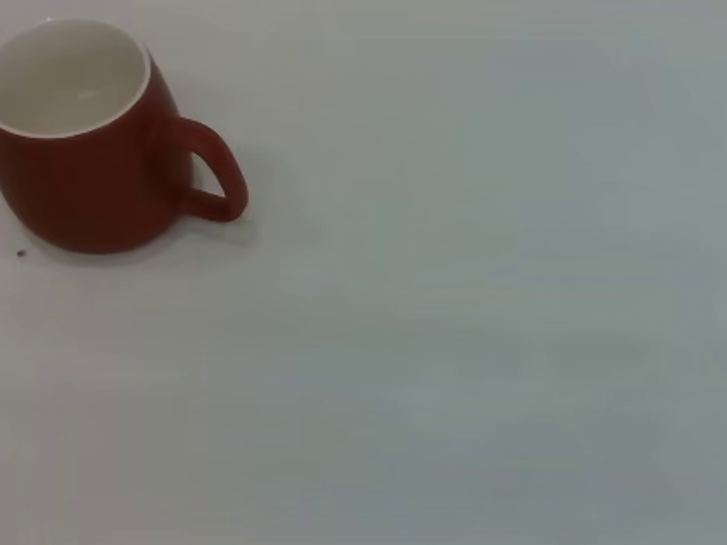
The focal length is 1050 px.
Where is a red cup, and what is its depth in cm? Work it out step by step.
Pixel: (82, 152)
Edge pixels: (70, 19), (139, 245)
Span in the image = sqrt((139 - 70)**2 + (245 - 19)**2) = 236 px
Actual span ~ 11.1 cm
Depth = focal length * actual span / span in the image = 1050 * 11.1 / 236 = 49.4 cm
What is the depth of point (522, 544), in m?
0.484
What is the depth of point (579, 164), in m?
0.601
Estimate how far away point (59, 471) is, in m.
0.486
